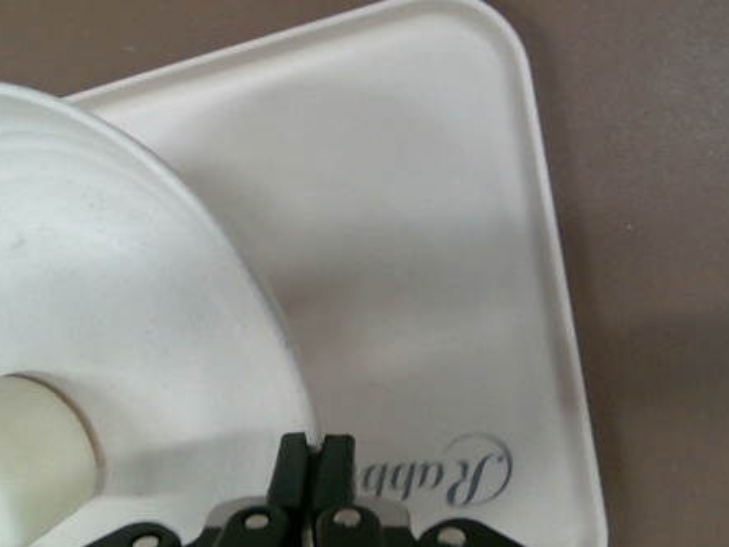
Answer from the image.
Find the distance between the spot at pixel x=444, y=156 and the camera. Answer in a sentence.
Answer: The distance between the lens and the spot at pixel x=444, y=156 is 0.224 meters.
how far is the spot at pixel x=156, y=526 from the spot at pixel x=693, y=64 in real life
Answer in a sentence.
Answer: Measured point to point, the spot at pixel x=693, y=64 and the spot at pixel x=156, y=526 are 0.200 meters apart.
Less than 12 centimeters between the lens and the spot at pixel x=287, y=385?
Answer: no
